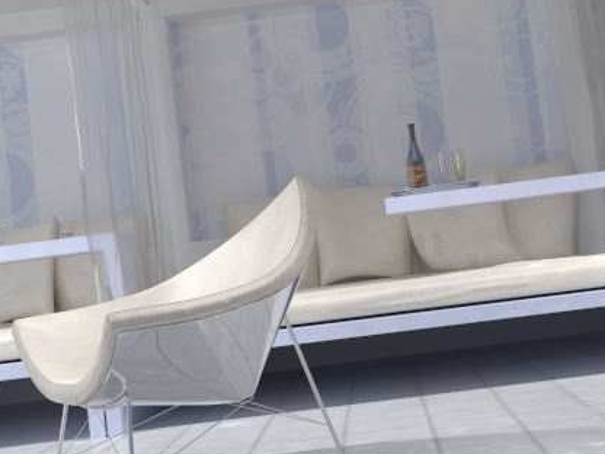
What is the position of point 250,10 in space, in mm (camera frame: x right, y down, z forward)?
(-274, -1148, 6808)

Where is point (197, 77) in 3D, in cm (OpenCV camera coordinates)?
(-56, -80, 688)

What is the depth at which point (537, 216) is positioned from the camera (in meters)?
6.45

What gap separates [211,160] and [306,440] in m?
3.15

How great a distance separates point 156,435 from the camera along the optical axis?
177 inches

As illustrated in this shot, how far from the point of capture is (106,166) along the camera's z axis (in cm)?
512

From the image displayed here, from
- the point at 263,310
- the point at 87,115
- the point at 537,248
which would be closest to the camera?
the point at 263,310

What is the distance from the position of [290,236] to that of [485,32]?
148 inches

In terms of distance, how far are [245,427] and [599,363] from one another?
1.48 metres

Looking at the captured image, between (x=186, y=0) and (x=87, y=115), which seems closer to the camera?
(x=87, y=115)

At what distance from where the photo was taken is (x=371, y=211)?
256 inches

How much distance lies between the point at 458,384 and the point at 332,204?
1.81 metres

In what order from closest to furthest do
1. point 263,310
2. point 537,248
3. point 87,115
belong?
point 263,310, point 87,115, point 537,248

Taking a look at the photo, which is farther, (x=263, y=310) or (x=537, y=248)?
(x=537, y=248)

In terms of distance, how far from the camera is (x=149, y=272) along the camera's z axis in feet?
19.4

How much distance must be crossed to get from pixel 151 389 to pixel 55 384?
1.12 ft

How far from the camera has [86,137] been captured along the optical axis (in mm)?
4840

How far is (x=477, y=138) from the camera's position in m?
6.78

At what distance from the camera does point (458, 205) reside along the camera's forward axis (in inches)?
215

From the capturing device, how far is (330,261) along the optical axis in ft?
20.9

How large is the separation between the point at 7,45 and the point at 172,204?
128 centimetres

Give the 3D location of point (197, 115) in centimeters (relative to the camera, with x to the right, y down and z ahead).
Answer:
(-56, -59, 687)
